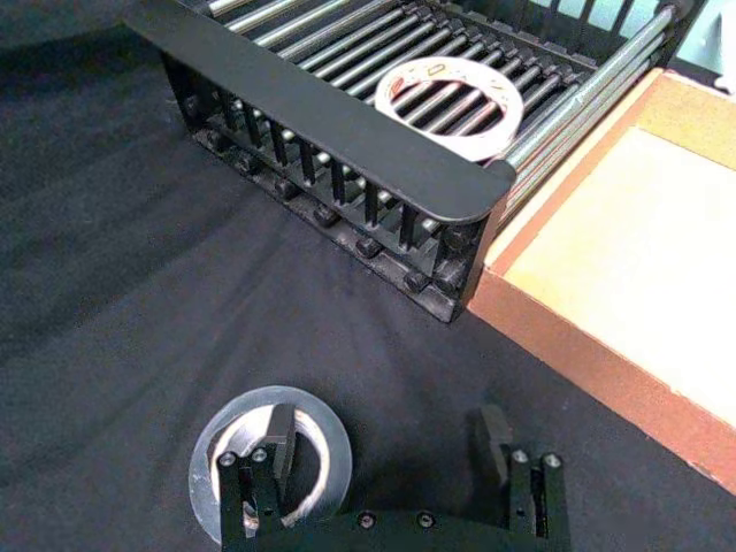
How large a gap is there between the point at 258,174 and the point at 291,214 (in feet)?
0.126

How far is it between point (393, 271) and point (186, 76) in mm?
172

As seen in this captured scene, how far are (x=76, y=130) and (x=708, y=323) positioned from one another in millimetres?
400

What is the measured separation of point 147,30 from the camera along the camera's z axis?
220 mm

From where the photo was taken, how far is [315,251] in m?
0.248

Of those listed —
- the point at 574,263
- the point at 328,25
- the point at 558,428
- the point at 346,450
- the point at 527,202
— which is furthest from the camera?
the point at 328,25

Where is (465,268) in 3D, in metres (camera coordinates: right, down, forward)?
(0.038, -0.006, 0.183)

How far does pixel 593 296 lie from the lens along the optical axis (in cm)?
22.9

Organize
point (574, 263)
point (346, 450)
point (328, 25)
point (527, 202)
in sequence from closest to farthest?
point (346, 450) < point (527, 202) < point (574, 263) < point (328, 25)

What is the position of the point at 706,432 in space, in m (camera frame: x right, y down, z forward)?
(0.127, 0.057, 0.170)

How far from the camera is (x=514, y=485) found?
0.485 feet

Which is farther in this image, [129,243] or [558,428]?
[129,243]

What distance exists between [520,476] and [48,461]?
0.189 metres

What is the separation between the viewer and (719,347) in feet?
0.697

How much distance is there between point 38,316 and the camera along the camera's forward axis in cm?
22.7

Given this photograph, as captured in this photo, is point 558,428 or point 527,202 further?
point 527,202

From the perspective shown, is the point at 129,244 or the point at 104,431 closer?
the point at 104,431

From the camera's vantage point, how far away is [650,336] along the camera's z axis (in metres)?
0.216

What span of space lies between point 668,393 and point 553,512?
0.068 meters

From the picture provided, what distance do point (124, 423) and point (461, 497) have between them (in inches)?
5.77

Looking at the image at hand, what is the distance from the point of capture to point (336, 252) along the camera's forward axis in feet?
0.811

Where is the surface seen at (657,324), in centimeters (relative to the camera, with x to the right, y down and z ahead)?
(14.0, 2.1, 22.0)

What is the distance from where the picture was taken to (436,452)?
0.188 meters
